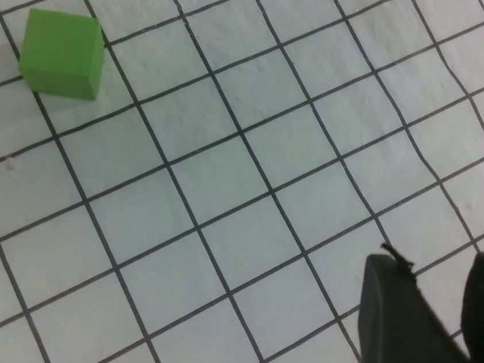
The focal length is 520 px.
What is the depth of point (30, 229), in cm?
27.8
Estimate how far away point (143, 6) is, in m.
0.317
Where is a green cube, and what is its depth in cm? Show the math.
Location: (61, 56)
Endpoints: (56, 94), (68, 14)
Apparent span = sqrt((68 - 56)**2 + (94 - 14)**2) = 81 px
Physical span ~ 4.4 cm
Distance = focal length * physical span / apparent span = 520 * 4.4 / 81 = 28.2 cm
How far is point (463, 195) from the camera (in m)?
0.328
